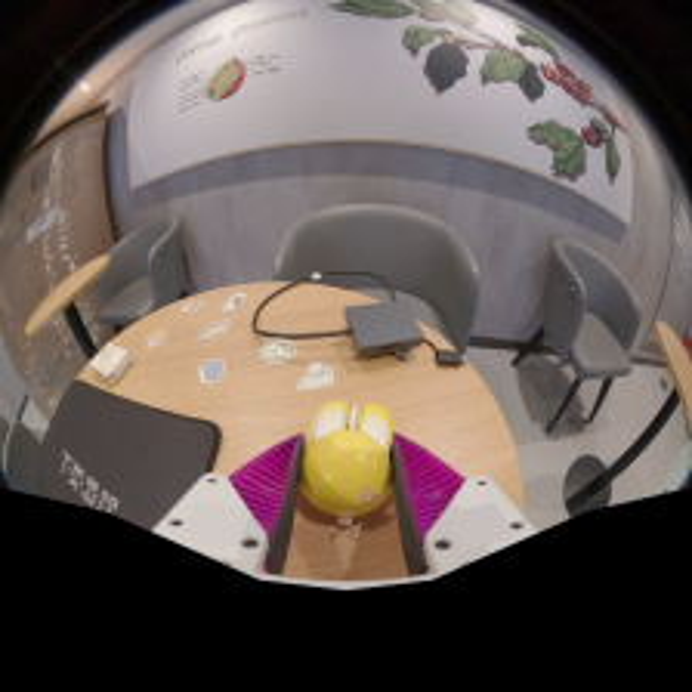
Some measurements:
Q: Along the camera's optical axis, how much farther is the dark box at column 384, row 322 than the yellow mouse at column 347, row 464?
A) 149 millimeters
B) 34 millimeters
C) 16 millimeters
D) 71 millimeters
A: A) 149 millimeters
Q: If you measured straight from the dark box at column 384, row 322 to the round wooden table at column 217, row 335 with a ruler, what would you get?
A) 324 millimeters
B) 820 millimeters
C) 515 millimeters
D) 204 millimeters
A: D) 204 millimeters
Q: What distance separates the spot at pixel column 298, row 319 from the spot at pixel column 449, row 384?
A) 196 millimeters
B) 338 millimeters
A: A) 196 millimeters
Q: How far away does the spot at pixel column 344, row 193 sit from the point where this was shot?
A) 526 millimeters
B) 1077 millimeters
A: B) 1077 millimeters
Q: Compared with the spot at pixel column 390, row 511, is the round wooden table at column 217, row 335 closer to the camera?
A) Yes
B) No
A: B) No
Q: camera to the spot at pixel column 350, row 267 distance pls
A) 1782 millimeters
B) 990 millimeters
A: B) 990 millimeters
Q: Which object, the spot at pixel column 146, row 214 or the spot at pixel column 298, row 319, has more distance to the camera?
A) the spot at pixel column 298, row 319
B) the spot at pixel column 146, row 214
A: B) the spot at pixel column 146, row 214
